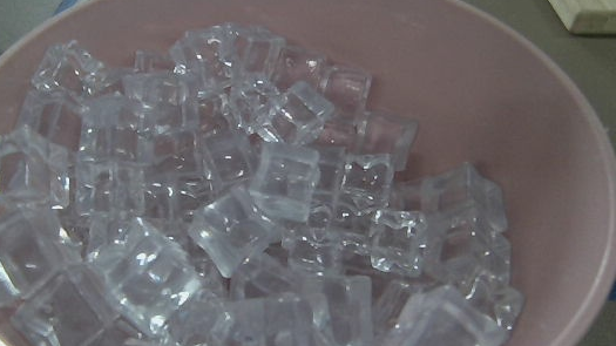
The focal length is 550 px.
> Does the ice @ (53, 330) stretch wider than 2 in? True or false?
False
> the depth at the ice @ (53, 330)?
146 mm
